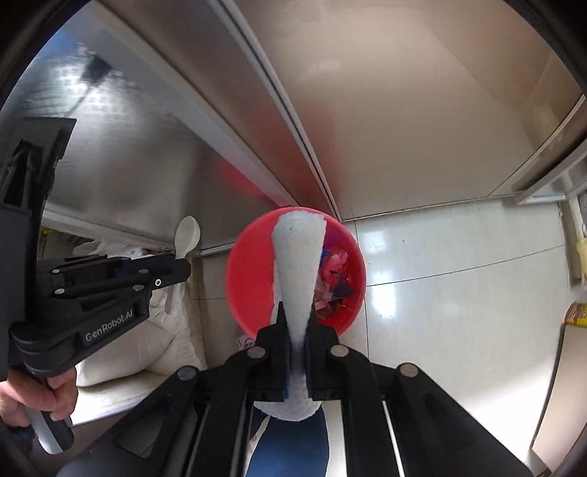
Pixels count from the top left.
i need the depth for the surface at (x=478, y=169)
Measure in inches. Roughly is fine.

I'd estimate 8 in.

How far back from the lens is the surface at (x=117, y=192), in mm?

It's about 173 mm away.

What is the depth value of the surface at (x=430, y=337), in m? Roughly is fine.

Maybe 0.42 m.

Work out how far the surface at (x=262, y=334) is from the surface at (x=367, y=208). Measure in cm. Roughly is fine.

Looks like 29 cm.

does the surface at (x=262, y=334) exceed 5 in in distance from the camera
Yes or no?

no

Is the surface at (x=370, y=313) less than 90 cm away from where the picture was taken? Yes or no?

yes

